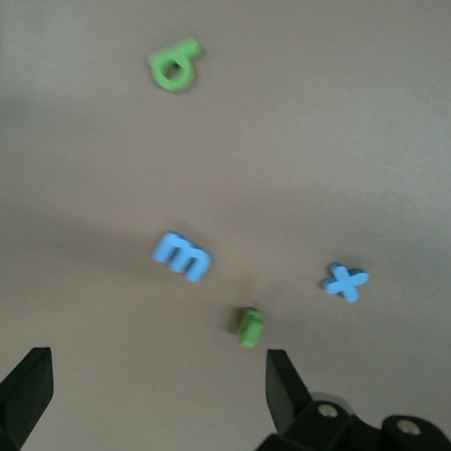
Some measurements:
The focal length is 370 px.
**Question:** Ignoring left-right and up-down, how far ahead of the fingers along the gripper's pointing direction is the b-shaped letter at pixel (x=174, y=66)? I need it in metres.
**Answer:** 0.086 metres

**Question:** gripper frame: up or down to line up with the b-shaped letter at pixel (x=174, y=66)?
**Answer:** up

